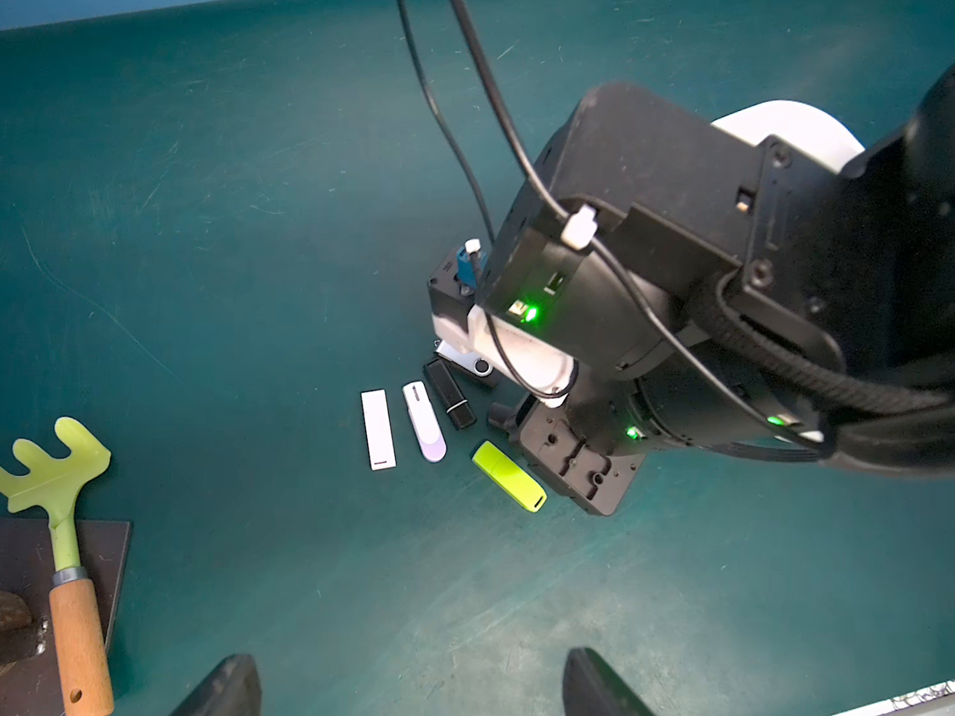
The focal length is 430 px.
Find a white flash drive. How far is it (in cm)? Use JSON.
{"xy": [422, 416], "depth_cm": 31.8}
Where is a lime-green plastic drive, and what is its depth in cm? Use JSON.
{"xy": [491, 459], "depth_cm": 31.3}
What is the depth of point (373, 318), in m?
0.345
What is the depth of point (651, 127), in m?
0.108
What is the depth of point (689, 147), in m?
0.106
